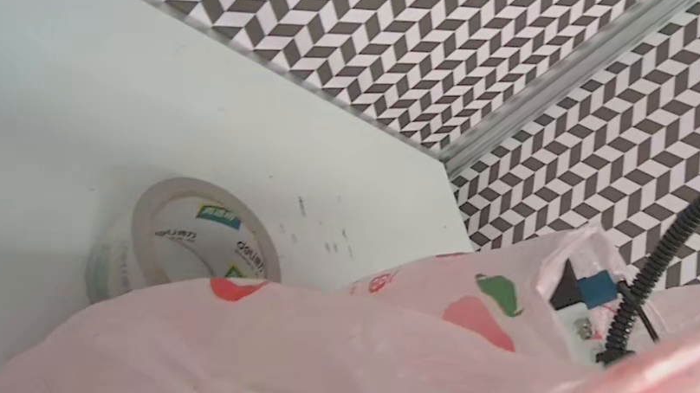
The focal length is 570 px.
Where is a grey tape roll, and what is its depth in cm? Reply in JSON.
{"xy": [202, 237], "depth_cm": 39.4}
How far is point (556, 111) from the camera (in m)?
0.82
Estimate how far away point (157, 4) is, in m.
0.55
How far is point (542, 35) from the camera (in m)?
0.74
